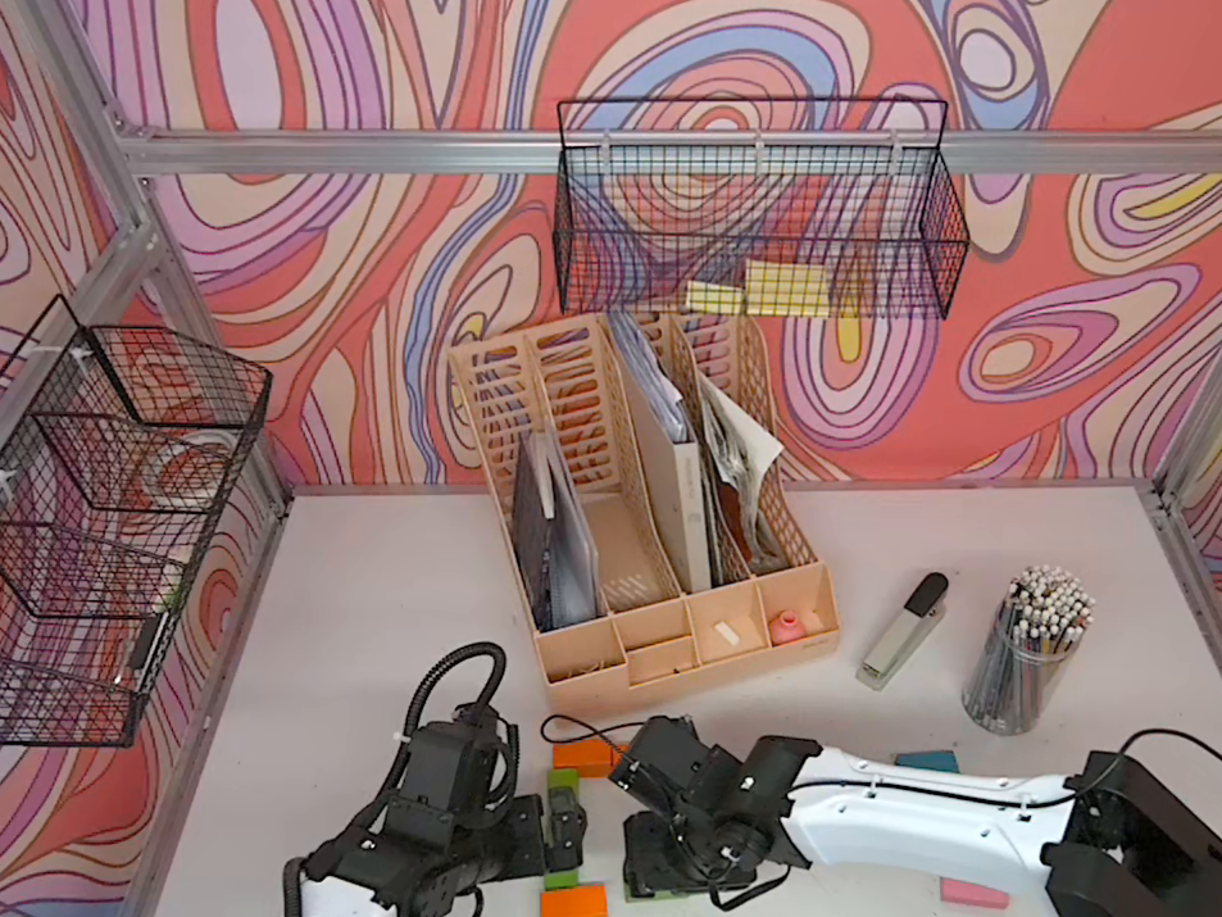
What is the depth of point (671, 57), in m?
0.872
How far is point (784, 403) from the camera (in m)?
1.181
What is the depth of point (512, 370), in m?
1.025
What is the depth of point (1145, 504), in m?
1.234
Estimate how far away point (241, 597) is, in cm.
117.3
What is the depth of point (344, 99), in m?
0.896
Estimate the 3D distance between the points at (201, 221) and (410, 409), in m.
0.298
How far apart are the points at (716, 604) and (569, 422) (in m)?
0.278
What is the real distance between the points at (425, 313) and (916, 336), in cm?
57.1
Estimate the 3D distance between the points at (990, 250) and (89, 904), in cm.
112.5
